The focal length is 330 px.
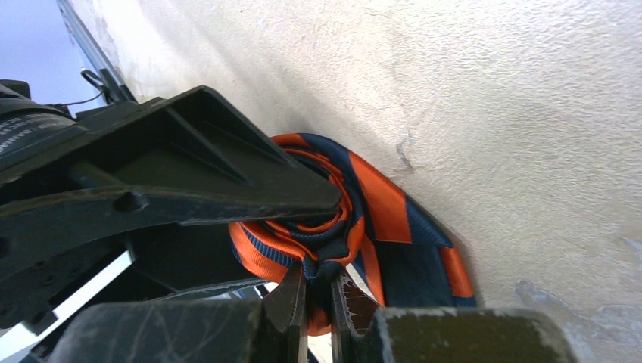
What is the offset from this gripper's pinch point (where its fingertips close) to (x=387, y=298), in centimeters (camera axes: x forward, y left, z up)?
(1.4, -3.2, -1.9)

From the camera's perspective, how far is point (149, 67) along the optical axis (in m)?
0.353

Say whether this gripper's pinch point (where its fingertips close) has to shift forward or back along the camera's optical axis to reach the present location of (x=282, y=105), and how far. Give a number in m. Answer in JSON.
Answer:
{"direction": "forward", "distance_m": 0.038}

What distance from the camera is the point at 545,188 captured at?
9.5 centimetres

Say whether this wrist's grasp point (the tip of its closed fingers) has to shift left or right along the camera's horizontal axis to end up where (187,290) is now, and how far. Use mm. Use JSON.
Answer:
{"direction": "left", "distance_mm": 64}

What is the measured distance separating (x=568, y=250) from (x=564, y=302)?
2.0 centimetres

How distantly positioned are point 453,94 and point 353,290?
0.229ft

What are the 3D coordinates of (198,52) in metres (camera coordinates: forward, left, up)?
(0.241, 0.094, 0.098)

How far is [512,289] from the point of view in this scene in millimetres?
117

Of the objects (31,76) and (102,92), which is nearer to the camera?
(102,92)

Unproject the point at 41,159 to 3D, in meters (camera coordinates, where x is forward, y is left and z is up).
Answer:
(0.098, 0.086, 0.008)

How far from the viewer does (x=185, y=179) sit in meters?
0.125

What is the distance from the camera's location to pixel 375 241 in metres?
0.152

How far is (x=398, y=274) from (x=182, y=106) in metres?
0.120

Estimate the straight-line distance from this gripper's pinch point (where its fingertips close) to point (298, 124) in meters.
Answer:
0.078

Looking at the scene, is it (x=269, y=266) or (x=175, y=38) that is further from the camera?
(x=175, y=38)

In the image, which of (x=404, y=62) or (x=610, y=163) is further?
(x=404, y=62)

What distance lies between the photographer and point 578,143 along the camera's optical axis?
0.084 m

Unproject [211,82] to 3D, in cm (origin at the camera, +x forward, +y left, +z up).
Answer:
(24.2, 8.5, 7.7)

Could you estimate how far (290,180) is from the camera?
0.138m

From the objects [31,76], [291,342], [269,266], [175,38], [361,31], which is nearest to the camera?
[291,342]

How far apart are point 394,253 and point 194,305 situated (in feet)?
0.402

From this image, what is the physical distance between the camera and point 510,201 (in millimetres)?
105

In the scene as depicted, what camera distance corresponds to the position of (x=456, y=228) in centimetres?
12.6

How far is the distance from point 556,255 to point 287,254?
0.319ft

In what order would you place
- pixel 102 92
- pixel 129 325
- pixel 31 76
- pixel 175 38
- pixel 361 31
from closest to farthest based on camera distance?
pixel 129 325
pixel 361 31
pixel 175 38
pixel 102 92
pixel 31 76
